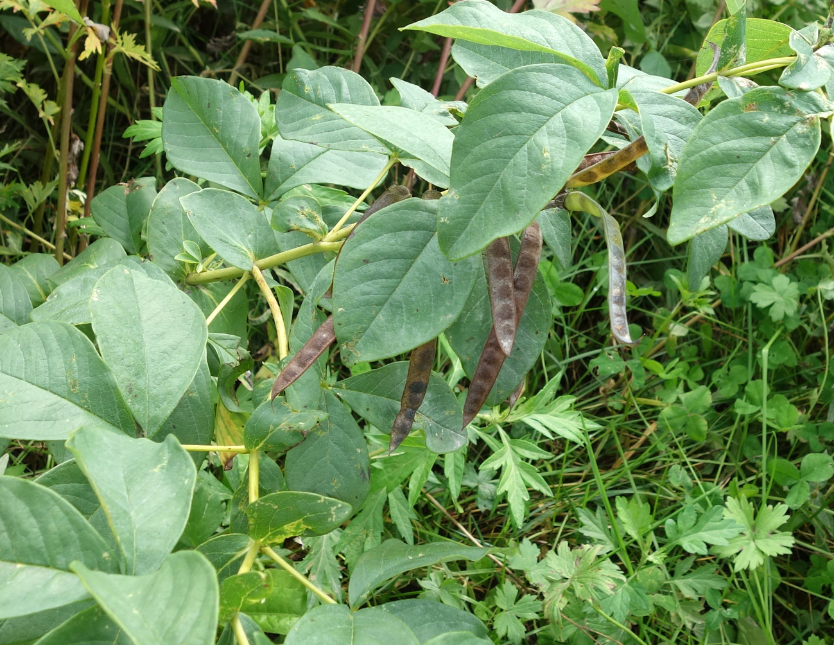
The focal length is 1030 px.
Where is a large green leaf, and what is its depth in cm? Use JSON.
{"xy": [519, 153], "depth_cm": 31.6}
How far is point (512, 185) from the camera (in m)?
0.314
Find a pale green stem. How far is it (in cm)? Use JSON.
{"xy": [267, 261], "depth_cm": 43.7}
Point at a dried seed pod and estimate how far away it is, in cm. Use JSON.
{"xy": [492, 344], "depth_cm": 37.5}
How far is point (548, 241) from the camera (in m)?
0.388
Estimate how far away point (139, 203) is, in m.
0.554
